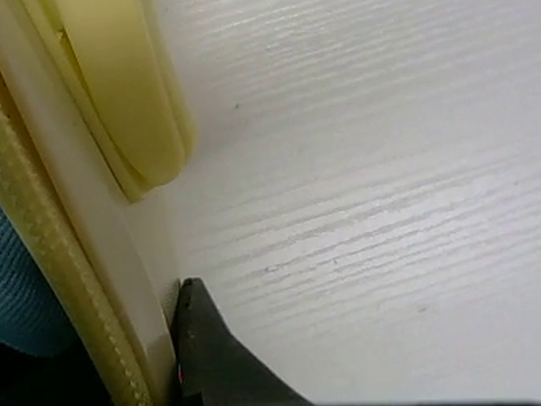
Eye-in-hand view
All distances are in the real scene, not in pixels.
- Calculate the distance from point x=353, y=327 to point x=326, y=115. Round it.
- ~3 inches
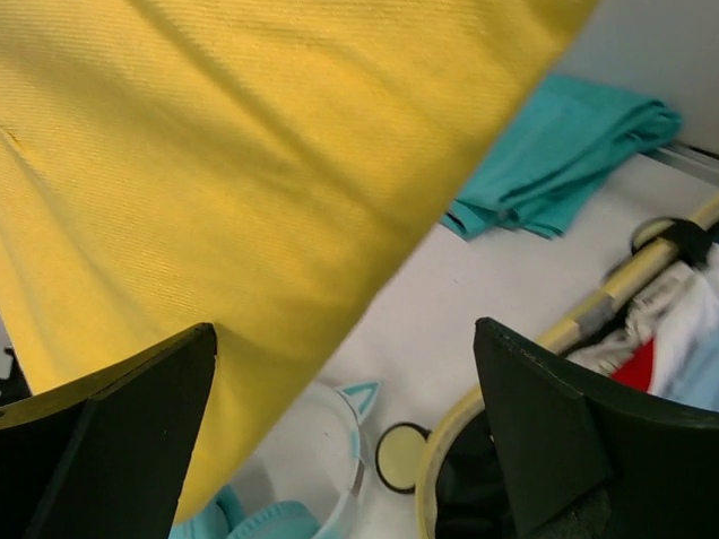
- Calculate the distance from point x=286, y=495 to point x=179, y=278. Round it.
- ~13 inches
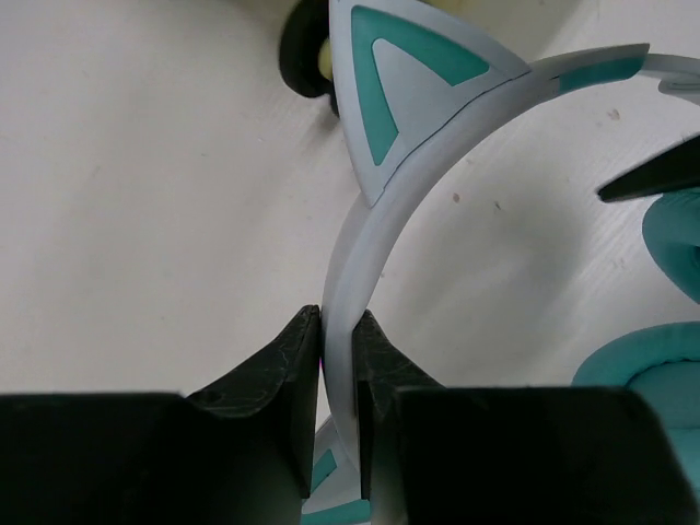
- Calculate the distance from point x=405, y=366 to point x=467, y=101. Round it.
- ~3 inches
